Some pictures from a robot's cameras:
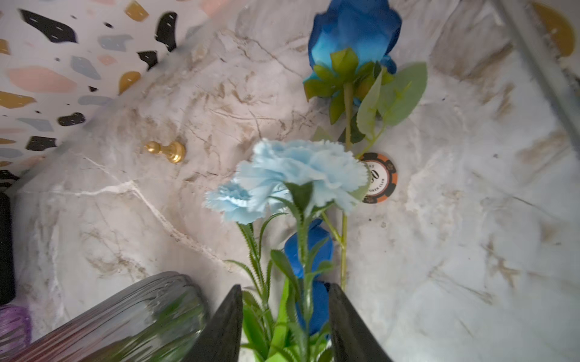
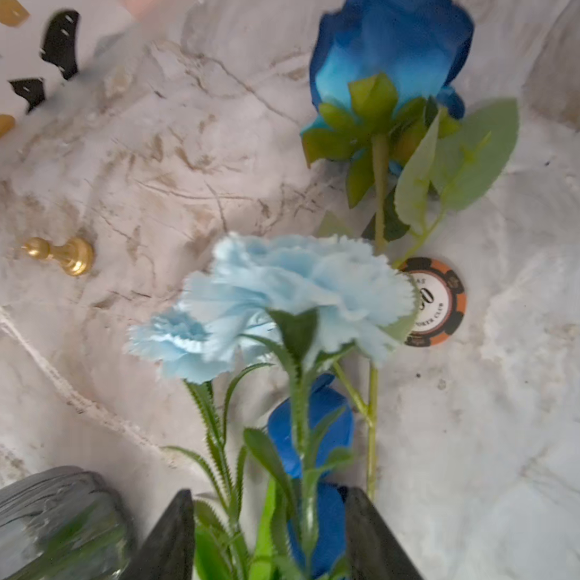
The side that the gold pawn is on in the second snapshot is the left.
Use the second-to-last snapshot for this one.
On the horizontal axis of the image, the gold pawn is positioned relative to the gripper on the left.
